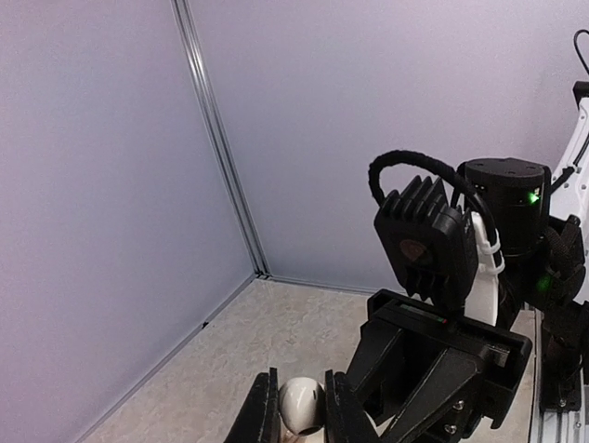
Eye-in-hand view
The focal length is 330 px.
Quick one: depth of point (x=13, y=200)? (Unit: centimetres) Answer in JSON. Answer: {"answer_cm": 42.9}
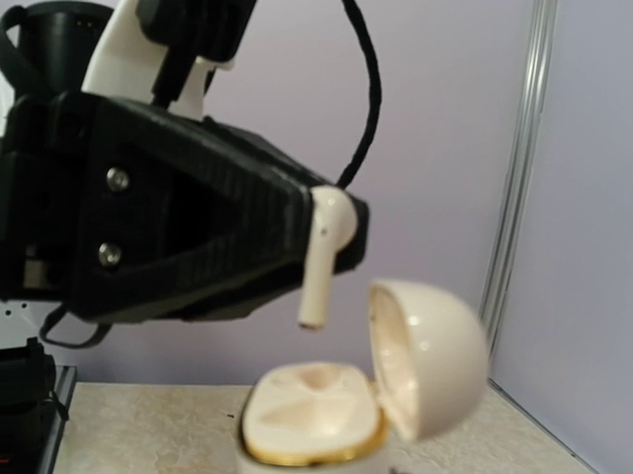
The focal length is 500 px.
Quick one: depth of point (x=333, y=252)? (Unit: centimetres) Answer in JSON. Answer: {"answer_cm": 10.4}
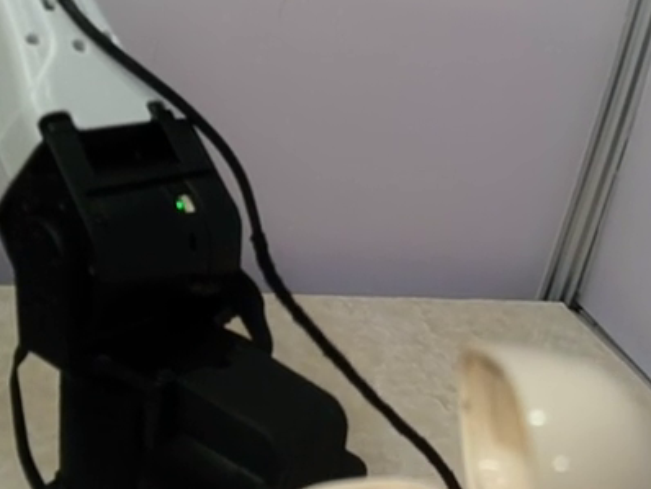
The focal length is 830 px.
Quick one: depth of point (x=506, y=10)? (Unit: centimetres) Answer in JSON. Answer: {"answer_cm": 86.2}
